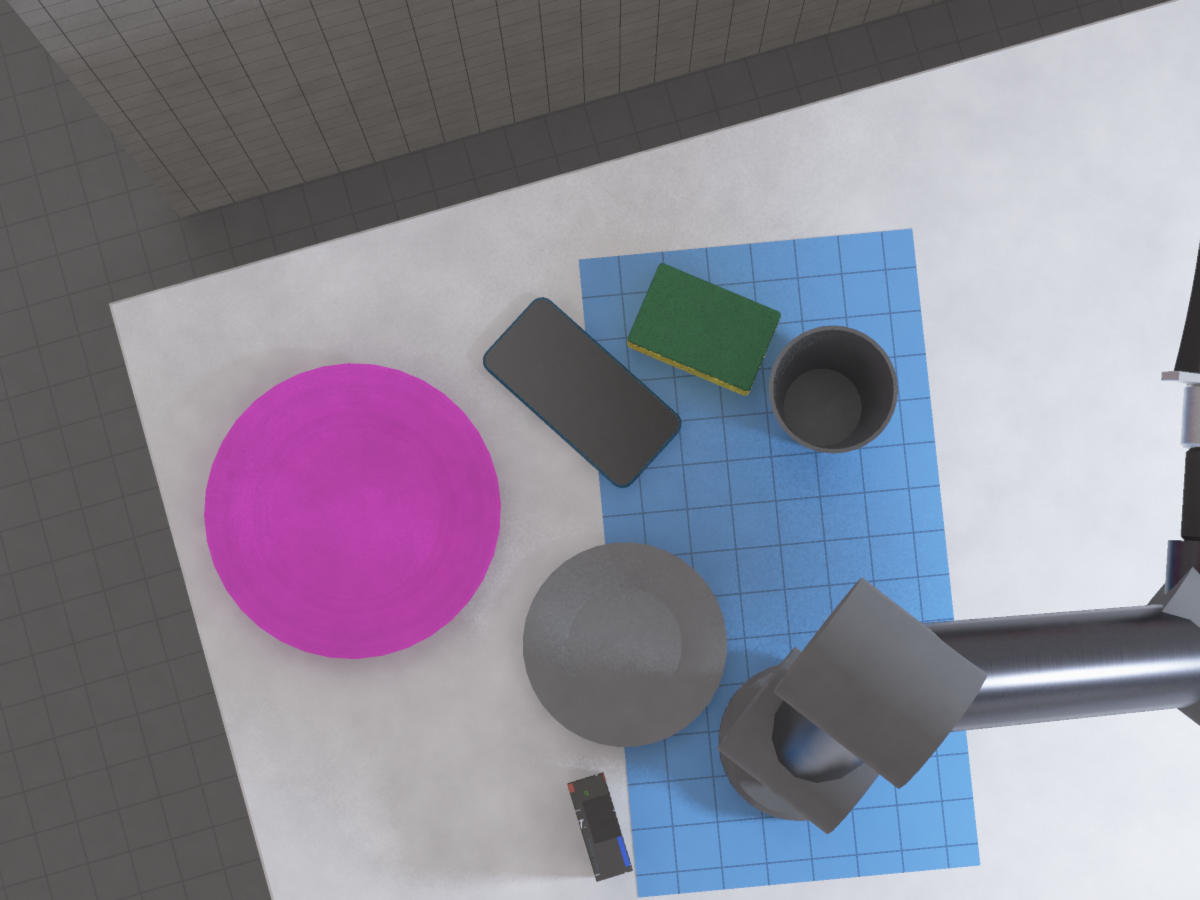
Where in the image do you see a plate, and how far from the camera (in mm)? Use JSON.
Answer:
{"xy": [352, 511], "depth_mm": 2048}

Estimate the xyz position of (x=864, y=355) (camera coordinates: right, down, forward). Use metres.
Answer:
(0.189, -0.068, 1.988)

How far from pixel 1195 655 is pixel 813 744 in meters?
0.245

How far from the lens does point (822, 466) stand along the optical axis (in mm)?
2053

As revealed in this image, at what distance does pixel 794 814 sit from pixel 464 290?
456 mm

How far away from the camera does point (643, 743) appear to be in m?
2.018

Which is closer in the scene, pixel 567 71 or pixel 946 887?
pixel 946 887

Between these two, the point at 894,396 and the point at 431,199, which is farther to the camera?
the point at 431,199

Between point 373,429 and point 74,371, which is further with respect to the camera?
point 74,371

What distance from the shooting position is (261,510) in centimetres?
204.6

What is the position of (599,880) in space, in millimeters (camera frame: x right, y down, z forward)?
(0, 300, 1941)

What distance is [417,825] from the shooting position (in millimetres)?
2027

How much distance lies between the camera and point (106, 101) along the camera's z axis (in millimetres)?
2402

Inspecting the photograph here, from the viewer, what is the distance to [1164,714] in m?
2.033

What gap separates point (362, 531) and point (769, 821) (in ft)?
1.199

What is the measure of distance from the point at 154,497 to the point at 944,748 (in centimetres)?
111.1

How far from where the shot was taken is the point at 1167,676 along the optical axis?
173.2 centimetres

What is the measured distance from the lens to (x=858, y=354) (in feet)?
6.545

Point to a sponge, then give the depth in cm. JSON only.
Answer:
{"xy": [703, 329], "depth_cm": 203.1}
